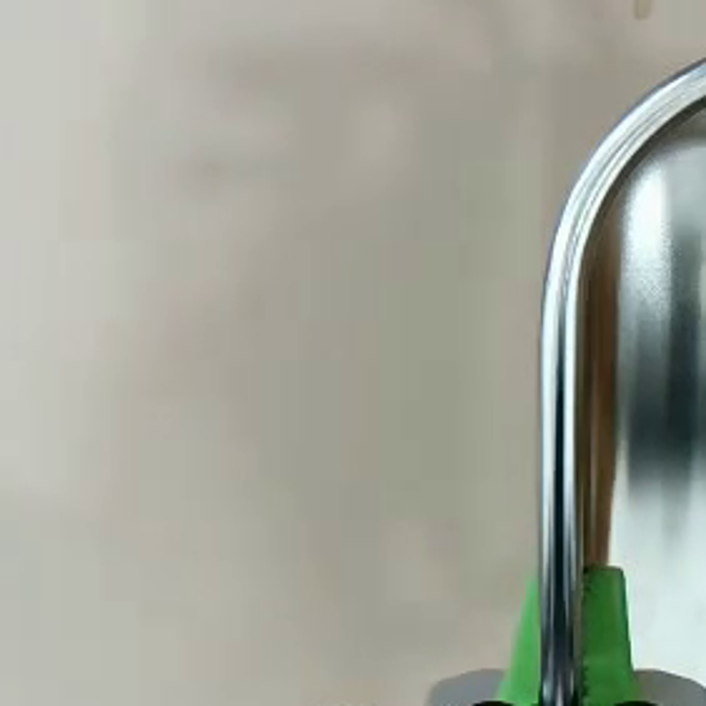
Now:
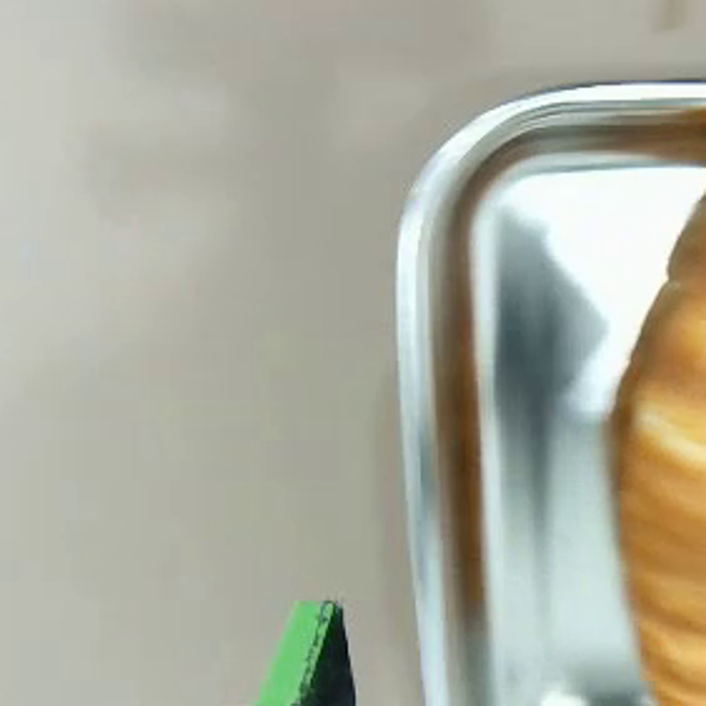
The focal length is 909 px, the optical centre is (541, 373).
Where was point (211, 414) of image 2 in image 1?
[343, 298]
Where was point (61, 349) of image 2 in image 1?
[230, 258]
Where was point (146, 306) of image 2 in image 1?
[295, 223]
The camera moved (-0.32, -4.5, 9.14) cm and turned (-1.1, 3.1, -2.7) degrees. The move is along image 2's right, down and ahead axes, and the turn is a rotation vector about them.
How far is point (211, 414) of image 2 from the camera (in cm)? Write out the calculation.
Same point in image 1: (343, 298)
Lens distortion: too large to triangulate
Depth ≈ 21.0 cm
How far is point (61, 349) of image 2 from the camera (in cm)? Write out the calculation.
Same point in image 1: (230, 258)
Lens distortion: too large to triangulate
Depth ≈ 20.3 cm
